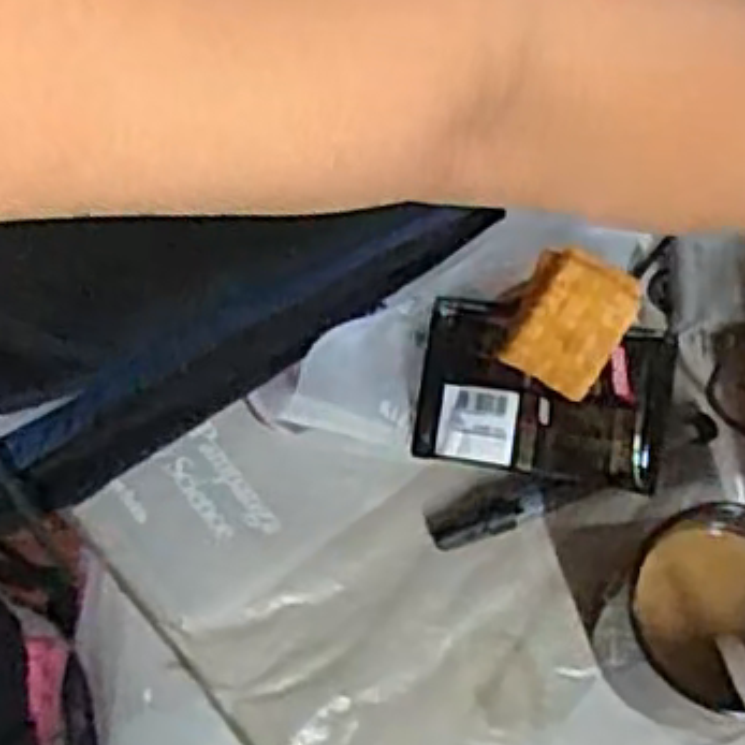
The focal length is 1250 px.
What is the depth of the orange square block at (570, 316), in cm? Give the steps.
Endpoints: (605, 261), (535, 382)
Physical size ≈ 6.5 cm
Apparent size = √((605 − 535)² + (382 − 261)²) = 140 px
Depth = focal length × physical size / apparent size = 1250 × 6.5 / 140 = 58.0 cm
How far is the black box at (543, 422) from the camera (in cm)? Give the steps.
Endpoints: (421, 373), (670, 414)
Physical size ≈ 11.9 cm
Apparent size = √((670 − 421)² + (414 − 373)²) = 252 px
Depth = focal length × physical size / apparent size = 1250 × 11.9 / 252 = 59.0 cm
